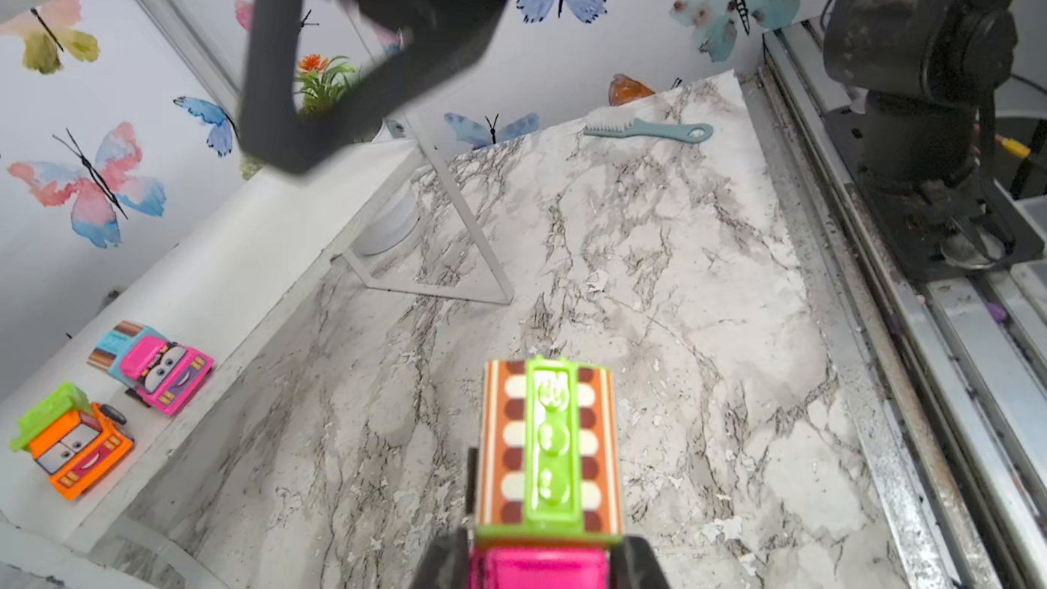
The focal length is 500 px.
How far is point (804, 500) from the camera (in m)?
0.268
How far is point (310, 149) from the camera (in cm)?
10.5
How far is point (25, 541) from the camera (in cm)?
19.8
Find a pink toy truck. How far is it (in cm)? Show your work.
Location: (165, 370)
Endpoints: (108, 333), (195, 392)
Apparent span = √((195 − 108)² + (392 − 333)²) = 105 px
Physical span ≈ 5.2 cm
Depth = focal length × physical span / apparent span = 500 × 5.2 / 105 = 24.8 cm
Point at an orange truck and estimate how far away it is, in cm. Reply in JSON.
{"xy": [69, 433], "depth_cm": 22.0}
